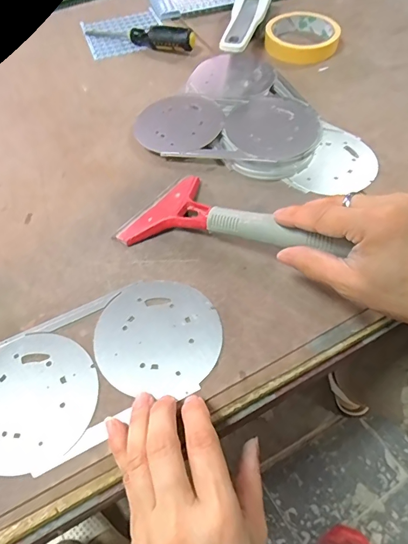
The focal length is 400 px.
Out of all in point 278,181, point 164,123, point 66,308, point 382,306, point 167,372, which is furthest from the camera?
point 164,123

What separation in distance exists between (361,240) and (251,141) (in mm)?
208

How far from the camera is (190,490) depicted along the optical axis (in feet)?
0.722

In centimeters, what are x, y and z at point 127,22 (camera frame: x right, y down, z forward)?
(-11.2, -36.4, 57.9)

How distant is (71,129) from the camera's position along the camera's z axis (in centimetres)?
45.2

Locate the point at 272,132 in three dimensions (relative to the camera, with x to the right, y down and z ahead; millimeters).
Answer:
(72, -146, 416)

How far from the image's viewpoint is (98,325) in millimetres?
308

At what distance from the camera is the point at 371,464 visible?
932mm

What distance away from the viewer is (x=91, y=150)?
42.8 cm

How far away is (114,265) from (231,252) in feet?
0.333

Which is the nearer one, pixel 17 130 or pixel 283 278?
pixel 283 278

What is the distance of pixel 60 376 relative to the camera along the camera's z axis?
284mm

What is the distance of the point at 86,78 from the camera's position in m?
0.505

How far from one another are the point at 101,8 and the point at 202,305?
0.540 meters

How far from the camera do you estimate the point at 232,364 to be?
28.7cm

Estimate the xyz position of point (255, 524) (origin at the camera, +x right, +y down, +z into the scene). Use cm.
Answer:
(3.1, 15.5, 24.4)

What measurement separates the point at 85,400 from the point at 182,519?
10.6 cm

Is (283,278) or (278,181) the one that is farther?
(278,181)

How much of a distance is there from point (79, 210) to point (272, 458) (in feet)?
1.881

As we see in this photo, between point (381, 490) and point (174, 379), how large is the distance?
33.73 inches

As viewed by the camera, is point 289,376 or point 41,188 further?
point 41,188

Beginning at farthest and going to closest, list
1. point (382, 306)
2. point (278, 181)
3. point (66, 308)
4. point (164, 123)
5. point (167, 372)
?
point (164, 123) > point (278, 181) > point (66, 308) > point (167, 372) > point (382, 306)

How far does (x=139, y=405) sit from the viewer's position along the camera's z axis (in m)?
0.263
